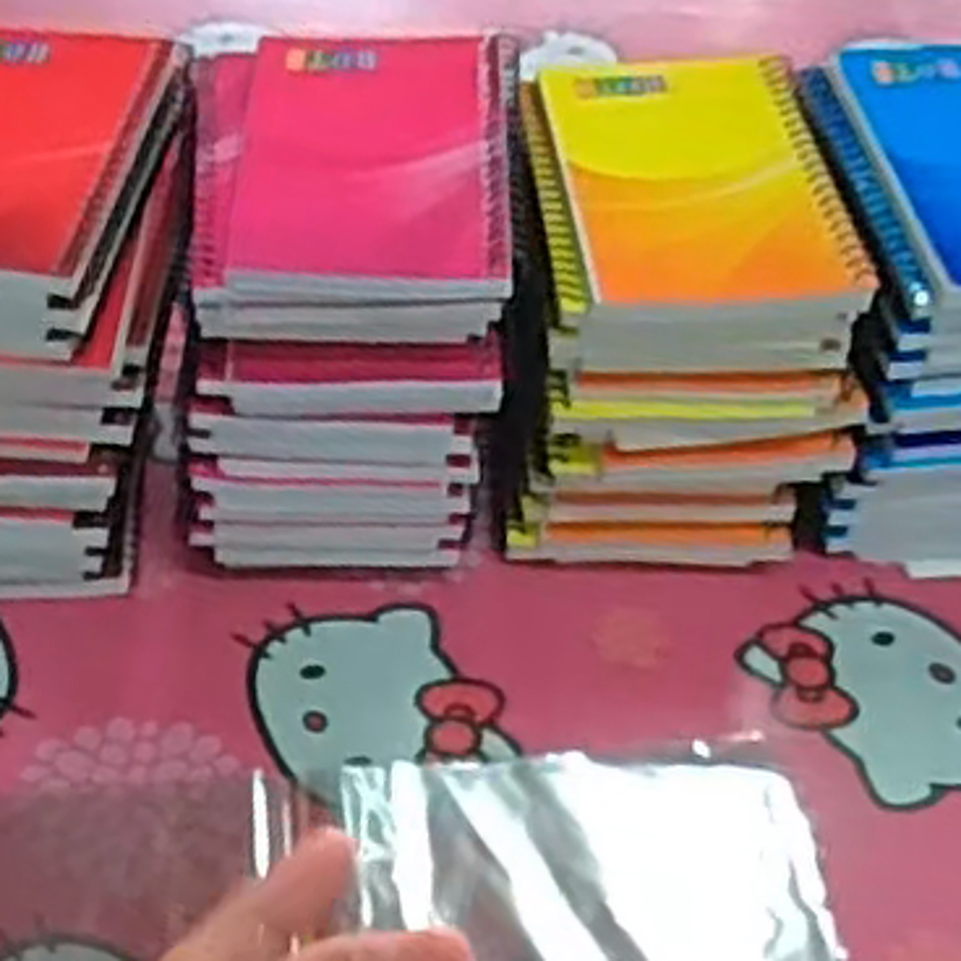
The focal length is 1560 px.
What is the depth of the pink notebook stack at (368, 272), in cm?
52.0
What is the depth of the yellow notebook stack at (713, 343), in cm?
53.0
